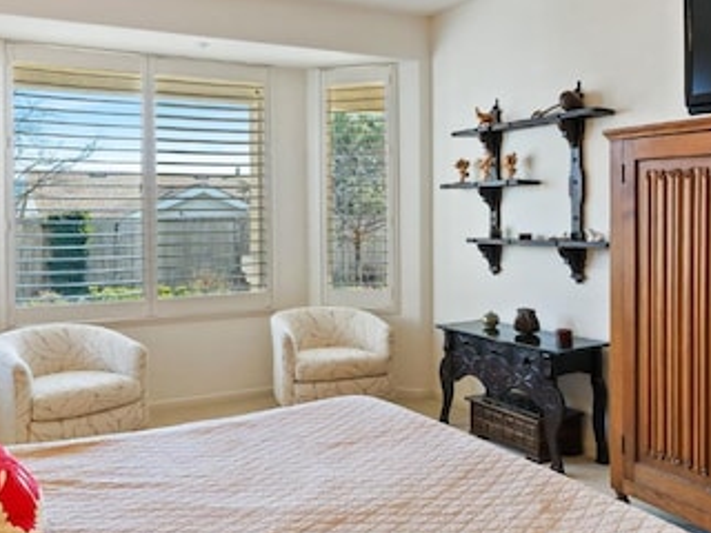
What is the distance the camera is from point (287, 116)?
17.7 feet

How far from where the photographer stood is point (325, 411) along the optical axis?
271 cm

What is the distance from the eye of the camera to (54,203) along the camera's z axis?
15.4 ft

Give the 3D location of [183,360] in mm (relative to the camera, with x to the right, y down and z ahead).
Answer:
(-1175, 631, 5142)

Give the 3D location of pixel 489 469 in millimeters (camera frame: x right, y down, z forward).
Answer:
(378, 567, 2152)

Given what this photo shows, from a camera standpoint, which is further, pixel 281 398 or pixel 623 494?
pixel 281 398

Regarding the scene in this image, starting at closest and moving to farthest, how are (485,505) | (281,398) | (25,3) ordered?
1. (485,505)
2. (25,3)
3. (281,398)

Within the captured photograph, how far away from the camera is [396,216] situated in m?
5.30

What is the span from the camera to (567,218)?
4143mm

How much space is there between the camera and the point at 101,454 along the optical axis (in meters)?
2.32

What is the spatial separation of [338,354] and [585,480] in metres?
1.65

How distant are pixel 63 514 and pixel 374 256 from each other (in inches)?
143

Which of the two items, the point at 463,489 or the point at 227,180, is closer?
the point at 463,489

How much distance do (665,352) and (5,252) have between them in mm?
3751

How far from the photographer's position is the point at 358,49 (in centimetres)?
491

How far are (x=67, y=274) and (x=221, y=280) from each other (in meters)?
1.02

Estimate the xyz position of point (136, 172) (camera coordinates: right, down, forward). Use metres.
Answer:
(-1.46, -0.64, 4.93)

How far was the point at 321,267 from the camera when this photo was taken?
17.8 ft

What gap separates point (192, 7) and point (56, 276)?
189 cm

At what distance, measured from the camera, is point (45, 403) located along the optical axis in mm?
3786

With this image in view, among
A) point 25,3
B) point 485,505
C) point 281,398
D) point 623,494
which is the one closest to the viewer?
point 485,505

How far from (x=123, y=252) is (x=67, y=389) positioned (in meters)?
1.28

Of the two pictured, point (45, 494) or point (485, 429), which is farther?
point (485, 429)
